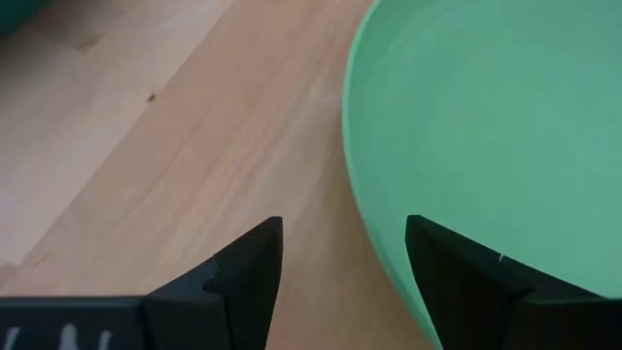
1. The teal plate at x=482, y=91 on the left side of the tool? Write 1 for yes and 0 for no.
0
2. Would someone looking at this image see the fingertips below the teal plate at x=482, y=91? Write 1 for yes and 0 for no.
1
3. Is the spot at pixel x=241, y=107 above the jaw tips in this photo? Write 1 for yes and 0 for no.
1
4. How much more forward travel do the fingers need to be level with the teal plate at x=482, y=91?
about 8.3 centimeters
